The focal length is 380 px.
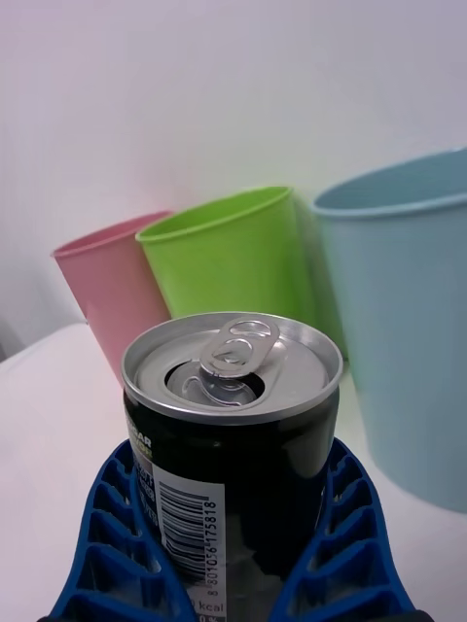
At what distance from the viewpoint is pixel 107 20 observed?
448 millimetres

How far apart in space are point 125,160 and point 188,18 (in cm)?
20.5

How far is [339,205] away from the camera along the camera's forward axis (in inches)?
11.91

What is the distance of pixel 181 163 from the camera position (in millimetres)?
484

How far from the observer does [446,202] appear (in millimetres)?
171

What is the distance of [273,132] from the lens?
0.393 m

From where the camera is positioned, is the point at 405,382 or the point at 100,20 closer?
the point at 405,382

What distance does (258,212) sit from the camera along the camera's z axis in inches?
12.61

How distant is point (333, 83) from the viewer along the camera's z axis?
0.338m

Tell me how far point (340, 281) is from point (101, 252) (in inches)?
10.93

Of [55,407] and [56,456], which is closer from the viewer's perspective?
[56,456]

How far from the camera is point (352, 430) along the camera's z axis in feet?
1.190

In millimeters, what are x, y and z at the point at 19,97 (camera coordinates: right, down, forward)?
(-341, -353, 615)

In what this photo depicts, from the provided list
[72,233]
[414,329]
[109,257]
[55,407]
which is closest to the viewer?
[414,329]

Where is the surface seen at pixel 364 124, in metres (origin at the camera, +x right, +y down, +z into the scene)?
(0.120, -0.169, 0.338)

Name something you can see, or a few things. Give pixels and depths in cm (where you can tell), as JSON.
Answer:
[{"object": "light blue bin", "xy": [413, 320], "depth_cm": 20.9}, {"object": "can", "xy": [232, 408]}]

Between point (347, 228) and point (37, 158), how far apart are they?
65.3 centimetres

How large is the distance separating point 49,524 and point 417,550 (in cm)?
32.8
